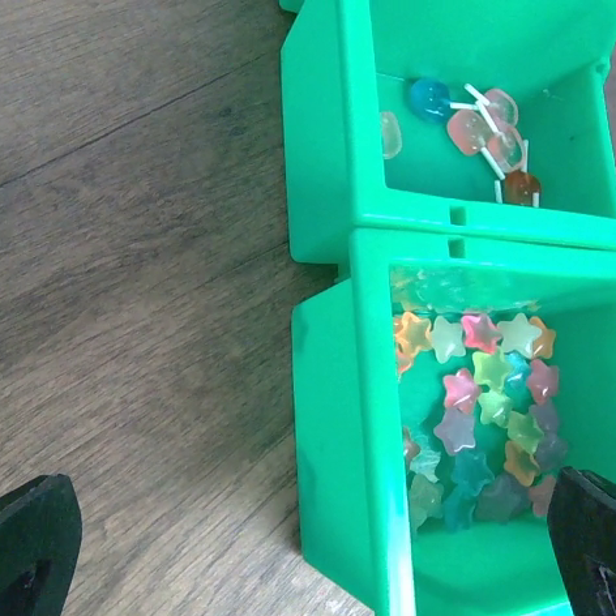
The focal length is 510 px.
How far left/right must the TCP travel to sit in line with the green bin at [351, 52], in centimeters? My estimate is 1.1 centimeters right.
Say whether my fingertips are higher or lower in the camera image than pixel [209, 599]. In the camera image, the fingertips appear higher than pixel [209, 599].
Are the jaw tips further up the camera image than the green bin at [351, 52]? No.
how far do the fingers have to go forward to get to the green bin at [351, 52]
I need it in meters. 0.103 meters.
